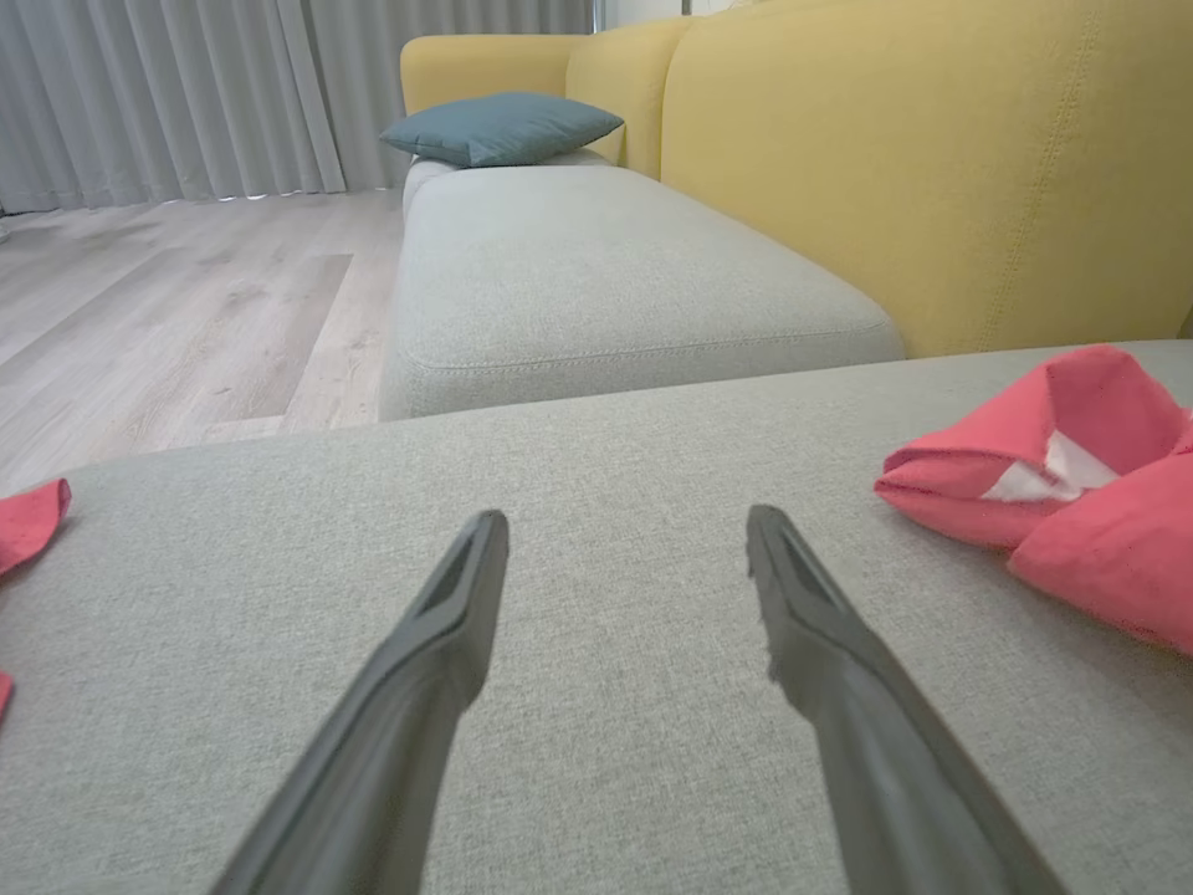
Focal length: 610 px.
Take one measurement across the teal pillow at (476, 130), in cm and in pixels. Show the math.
True size: about 65.8 cm
Edges: (381, 136), (622, 122)
Size in pixels = sqrt((622 - 381)^2 + (136 - 122)^2) = 241 px
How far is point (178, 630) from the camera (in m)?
0.24
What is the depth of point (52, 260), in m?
2.13
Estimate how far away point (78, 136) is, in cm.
281.8
